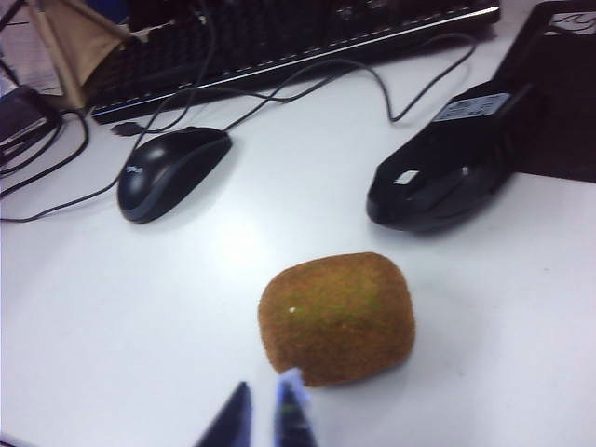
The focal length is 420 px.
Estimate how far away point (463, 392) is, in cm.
18.2
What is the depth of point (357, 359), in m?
0.174
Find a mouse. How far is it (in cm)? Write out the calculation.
Location: (166, 167)
Opposite edges: (121, 209), (208, 127)
Size in pixels = √((208 − 121)² + (209 − 127)²) = 120 px
Physical size ≈ 9.9 cm
Distance from the camera = focal length × physical size ÷ size in pixels = 420 × 9.9 ÷ 120 = 34.6 cm
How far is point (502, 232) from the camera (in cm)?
22.9
